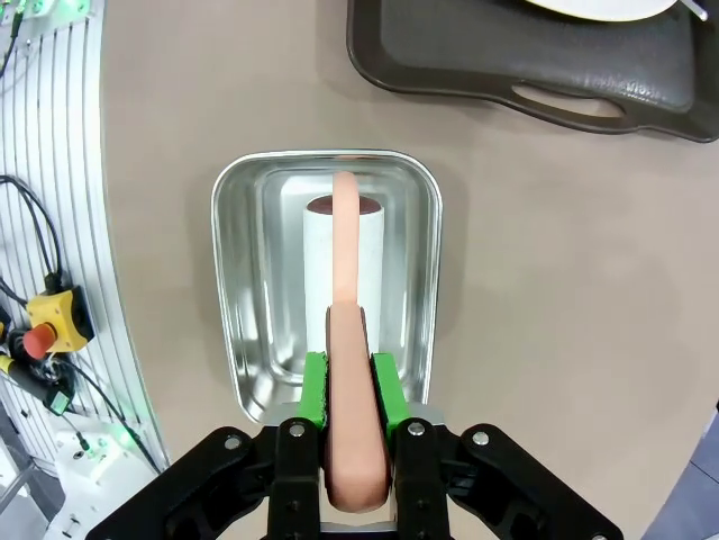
How far back is the spot at (181, 411) relative to the roller at (317, 271), as seen by the camera? Round it. Reply in plain English.
Answer: The extra depth of the spot at (181, 411) over the roller at (317, 271) is 5 inches.
closest to cam between the spot at (421, 275) and the handle at (346, 259)? Reply in plain English.
Answer: When the spot at (421, 275) and the handle at (346, 259) are compared by distance to the camera, the closer is the handle at (346, 259).
i need the depth for the spot at (308, 451)
Round it. Reply in plain English.
Answer: By my estimate, the spot at (308, 451) is 4 inches from the camera.
Is the distance from the camera to the spot at (503, 176) greater than the distance to the spot at (79, 206)? (Y/N)
Answer: N.
For this image, determine the depth of the spot at (683, 399). Round it. Reply in plain English.
Answer: By my estimate, the spot at (683, 399) is 12 inches from the camera.
I need the actual distance from the handle at (346, 259) to the spot at (421, 275), not the on-screen one. Round it. Reply in plain English.
Answer: The distance of the handle at (346, 259) from the spot at (421, 275) is about 3 inches.
Estimate the camera's range to the spot at (37, 288). Round it. Reply in plain English.
Answer: The camera is separated from the spot at (37, 288) by 19 inches.
